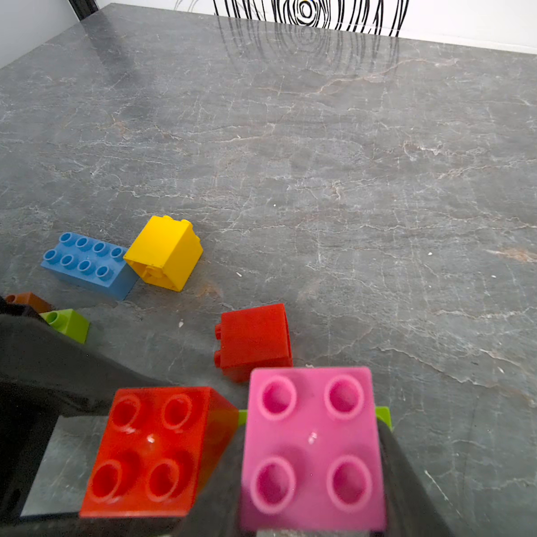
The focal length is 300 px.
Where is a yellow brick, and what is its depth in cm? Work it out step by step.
Pixel: (164, 253)
Opposite edges: (147, 283), (183, 219)
Apparent size = sqrt((183 - 147)**2 + (283 - 219)**2) = 73 px
Physical size ~ 5.2 cm
Depth = focal length * physical size / apparent size = 300 * 5.2 / 73 = 21.4 cm
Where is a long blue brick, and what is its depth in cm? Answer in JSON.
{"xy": [87, 262], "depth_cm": 22.0}
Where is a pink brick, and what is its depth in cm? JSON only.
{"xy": [309, 441], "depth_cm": 6.9}
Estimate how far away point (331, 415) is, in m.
0.070
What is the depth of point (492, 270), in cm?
22.6
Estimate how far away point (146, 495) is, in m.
0.083
